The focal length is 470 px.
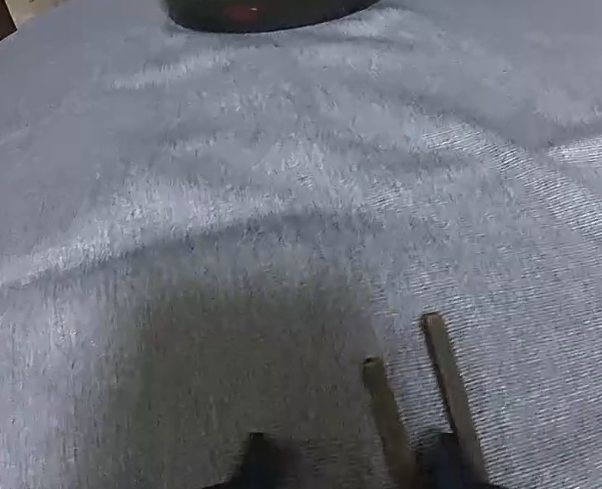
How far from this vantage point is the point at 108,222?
0.177 meters

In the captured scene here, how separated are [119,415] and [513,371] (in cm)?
12.0

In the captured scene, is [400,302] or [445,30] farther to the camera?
[445,30]

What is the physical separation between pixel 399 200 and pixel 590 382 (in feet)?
0.298

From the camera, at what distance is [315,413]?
0.124 m

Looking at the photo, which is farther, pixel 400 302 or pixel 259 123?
pixel 259 123

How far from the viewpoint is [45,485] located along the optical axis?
11.7cm

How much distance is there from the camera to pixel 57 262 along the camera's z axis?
0.554ft

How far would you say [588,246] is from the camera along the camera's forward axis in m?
0.150

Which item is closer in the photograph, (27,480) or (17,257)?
(27,480)

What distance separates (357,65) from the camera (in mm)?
226

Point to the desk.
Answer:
(120,223)

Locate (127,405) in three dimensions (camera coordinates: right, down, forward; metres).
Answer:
(-0.054, 0.047, 0.131)

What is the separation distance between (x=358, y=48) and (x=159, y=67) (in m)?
0.109

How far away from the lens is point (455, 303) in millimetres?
141

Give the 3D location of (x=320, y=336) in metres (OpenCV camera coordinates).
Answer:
(0.006, 0.027, 0.139)

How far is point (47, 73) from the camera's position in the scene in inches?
10.72

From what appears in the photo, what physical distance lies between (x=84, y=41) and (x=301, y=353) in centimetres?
28.9
